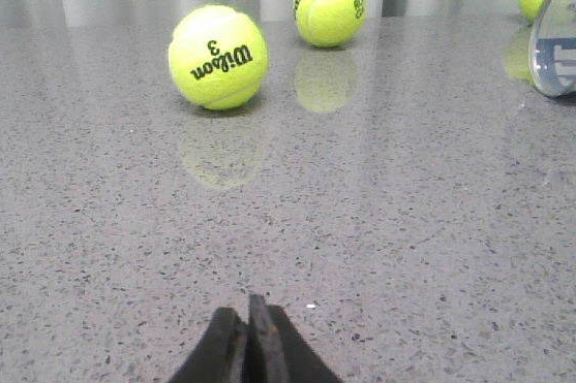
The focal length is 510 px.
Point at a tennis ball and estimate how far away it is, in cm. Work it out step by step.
Pixel: (218, 52)
Edges: (169, 57), (267, 57)
Size in pixels = 267 - 169 = 98 px
Physical size ~ 6.7 cm
Distance from the camera = focal length * physical size / size in pixels = 510 * 6.7 / 98 = 34.9 cm
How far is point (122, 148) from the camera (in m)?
0.320
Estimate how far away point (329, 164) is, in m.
0.292
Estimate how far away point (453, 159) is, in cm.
29.2
